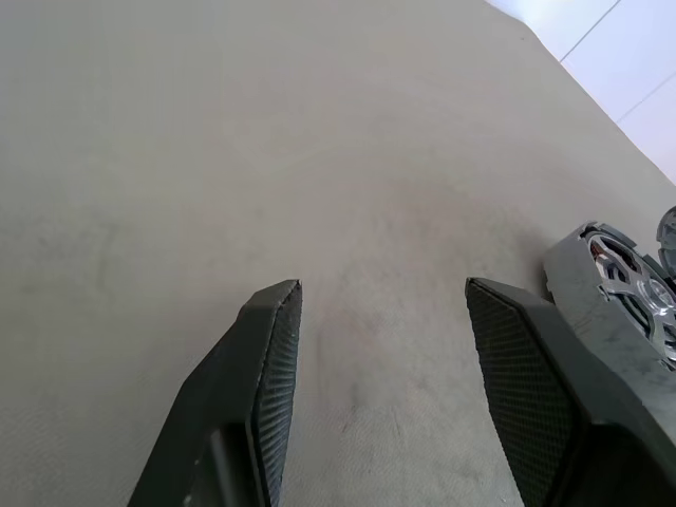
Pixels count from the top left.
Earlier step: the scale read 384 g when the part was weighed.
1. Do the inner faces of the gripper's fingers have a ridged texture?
Yes, the inner faces of both fingers are ridged.
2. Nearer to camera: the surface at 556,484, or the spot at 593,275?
the surface at 556,484
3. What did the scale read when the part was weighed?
The scale read 384 g.
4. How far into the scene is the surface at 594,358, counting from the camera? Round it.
around 6 centimeters
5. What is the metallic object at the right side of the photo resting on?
It is resting on the beige, smudged surface.
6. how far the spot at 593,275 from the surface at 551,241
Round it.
around 6 centimeters
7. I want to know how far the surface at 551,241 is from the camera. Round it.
around 22 centimeters
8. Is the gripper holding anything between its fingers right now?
No, the space between the fingers is empty.
